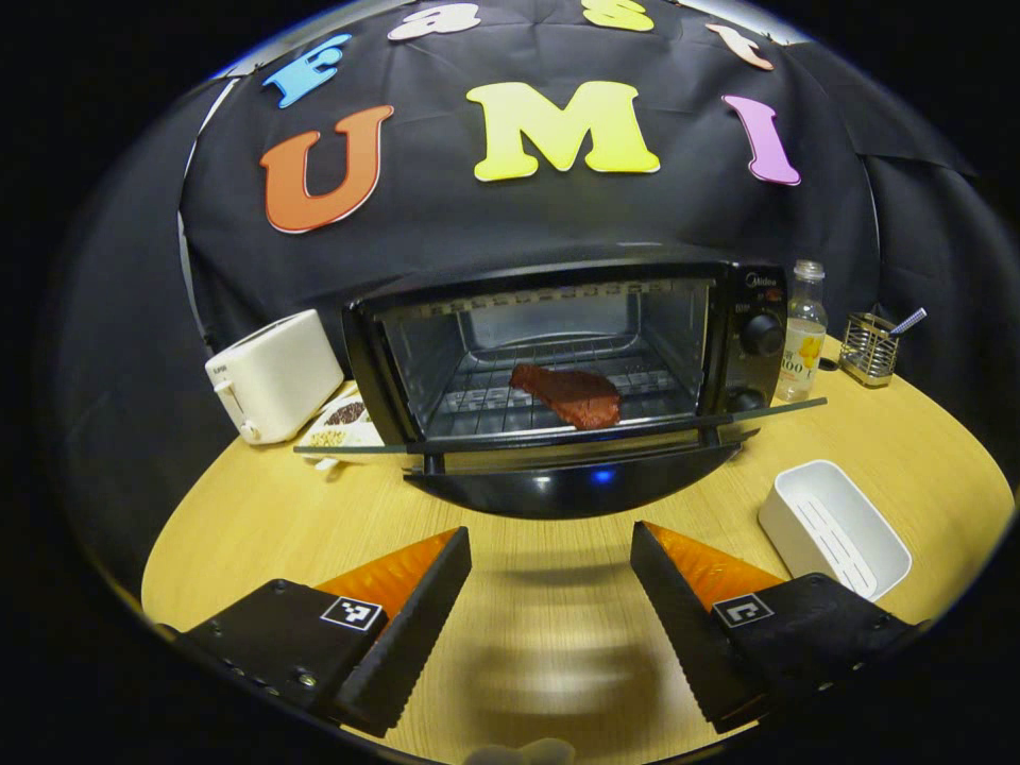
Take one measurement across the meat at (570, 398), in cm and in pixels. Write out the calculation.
Real size ≈ 8.4 cm
Endpoints: (527, 393), (618, 405)
Size in the image = √((618 - 527)² + (405 - 393)²) = 92 px
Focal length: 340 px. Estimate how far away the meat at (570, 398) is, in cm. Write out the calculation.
Depth = focal length · real size / size in the image = 340 · 8.4 / 92 = 31.0 cm
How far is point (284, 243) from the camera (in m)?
0.43
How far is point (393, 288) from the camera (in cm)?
22.0
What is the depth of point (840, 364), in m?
0.39
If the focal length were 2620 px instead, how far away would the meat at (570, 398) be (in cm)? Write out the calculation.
Depth = focal length · real size / size in the image = 2620 · 8.4 / 92 = 239.2 cm
